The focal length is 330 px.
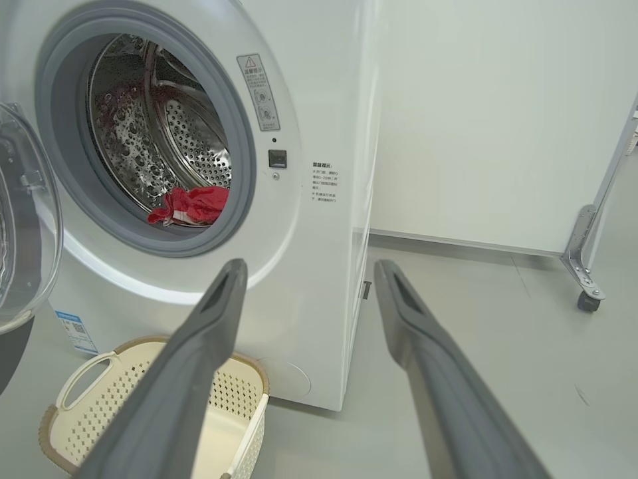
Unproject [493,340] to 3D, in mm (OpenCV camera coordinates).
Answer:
(398, 231, 756)

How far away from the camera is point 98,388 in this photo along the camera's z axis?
45.8cm

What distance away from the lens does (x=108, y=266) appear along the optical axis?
508 mm

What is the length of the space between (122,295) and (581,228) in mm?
1111

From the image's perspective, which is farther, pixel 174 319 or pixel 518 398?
pixel 518 398

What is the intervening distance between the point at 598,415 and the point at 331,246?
626mm

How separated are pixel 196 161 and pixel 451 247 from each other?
2.732 ft

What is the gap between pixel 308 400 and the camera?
0.56m

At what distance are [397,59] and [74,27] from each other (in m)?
0.67

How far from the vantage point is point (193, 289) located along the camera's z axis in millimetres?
495

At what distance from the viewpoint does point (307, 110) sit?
332 mm

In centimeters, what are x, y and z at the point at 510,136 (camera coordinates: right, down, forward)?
(46.3, -25.1, 84.0)

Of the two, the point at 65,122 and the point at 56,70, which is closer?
the point at 56,70

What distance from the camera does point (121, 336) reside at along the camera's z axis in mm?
567

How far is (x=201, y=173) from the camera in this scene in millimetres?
805

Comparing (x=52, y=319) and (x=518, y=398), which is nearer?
(x=518, y=398)

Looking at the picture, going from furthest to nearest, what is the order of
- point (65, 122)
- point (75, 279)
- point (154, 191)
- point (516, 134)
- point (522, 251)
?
point (522, 251) → point (516, 134) → point (154, 191) → point (75, 279) → point (65, 122)

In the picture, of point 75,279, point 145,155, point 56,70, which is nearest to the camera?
point 56,70

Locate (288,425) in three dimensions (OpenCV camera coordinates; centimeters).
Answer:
(-5.3, 32.6, 54.7)

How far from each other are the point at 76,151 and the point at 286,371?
46.6 cm

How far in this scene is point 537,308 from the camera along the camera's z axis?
861 millimetres

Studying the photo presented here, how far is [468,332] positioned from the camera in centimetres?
77.1

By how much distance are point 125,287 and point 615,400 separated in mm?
927
